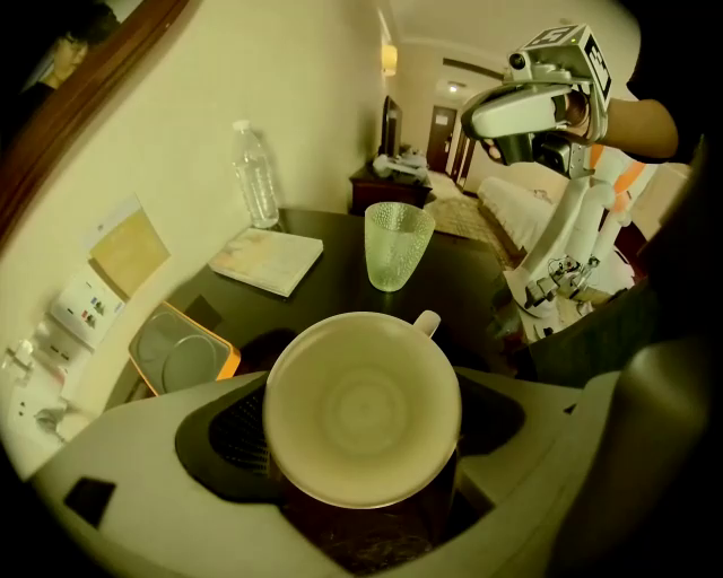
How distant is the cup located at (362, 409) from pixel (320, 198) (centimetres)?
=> ~76.1 cm
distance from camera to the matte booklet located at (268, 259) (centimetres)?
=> ~24.9 cm
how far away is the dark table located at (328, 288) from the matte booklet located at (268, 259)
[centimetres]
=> ~11.0 cm
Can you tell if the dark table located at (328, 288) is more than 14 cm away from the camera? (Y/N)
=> Y
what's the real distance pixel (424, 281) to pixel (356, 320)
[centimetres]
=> ~18.1 cm
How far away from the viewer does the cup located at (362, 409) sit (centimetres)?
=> ~9.3 cm
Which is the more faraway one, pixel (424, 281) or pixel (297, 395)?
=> pixel (424, 281)
